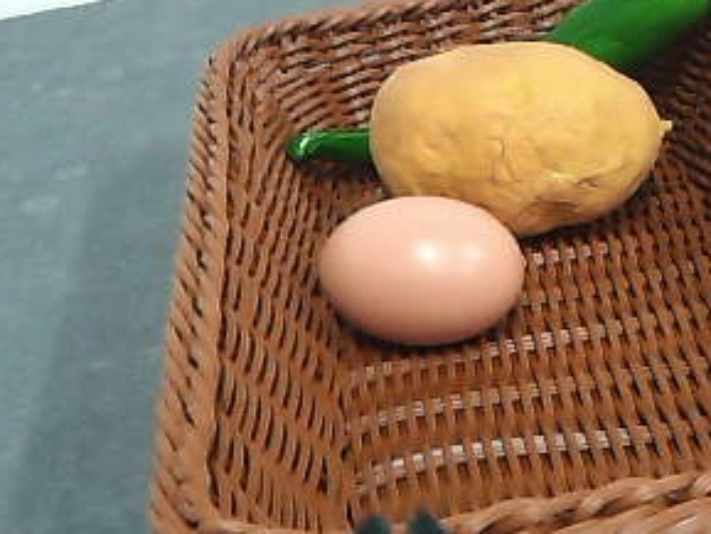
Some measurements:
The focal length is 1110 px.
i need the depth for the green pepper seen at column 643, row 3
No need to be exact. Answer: Approximately 38cm
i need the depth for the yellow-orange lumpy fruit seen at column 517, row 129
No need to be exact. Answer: Approximately 34cm
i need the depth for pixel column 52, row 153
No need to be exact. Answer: Approximately 53cm
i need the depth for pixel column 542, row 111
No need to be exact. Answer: Approximately 34cm
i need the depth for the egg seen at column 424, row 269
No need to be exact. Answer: Approximately 31cm
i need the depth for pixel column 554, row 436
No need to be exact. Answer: Approximately 29cm
